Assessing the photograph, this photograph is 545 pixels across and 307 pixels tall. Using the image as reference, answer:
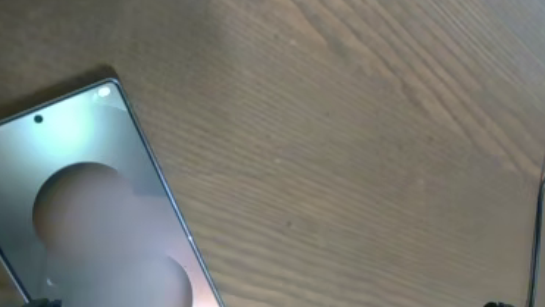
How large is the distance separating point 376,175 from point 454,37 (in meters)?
0.15

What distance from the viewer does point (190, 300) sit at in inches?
9.71

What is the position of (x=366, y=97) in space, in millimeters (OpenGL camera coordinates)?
(67, 40, -340)

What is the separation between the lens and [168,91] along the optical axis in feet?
0.82

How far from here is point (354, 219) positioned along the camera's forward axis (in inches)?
13.17

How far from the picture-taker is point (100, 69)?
0.750ft

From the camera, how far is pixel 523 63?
48.1cm

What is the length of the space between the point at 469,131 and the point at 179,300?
299 mm

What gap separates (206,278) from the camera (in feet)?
0.83

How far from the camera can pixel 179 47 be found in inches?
9.96

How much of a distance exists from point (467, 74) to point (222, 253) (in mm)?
279

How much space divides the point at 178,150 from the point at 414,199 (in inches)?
8.12

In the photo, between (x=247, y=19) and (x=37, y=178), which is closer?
(x=37, y=178)

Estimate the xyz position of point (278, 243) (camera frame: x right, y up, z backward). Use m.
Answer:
(0.004, -0.055, -0.294)

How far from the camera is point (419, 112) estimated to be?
377mm

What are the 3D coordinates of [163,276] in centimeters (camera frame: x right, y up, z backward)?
(-5.4, -6.2, -23.8)

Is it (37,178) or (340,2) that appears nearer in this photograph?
(37,178)

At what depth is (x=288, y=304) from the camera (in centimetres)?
30.0

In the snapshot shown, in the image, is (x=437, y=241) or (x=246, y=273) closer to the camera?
(x=246, y=273)

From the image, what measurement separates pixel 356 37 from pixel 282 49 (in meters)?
0.07

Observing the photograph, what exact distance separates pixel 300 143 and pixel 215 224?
0.08 meters

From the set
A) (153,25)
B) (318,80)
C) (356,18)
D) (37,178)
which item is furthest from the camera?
(356,18)

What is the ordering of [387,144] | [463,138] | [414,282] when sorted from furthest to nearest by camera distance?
[463,138] > [414,282] > [387,144]
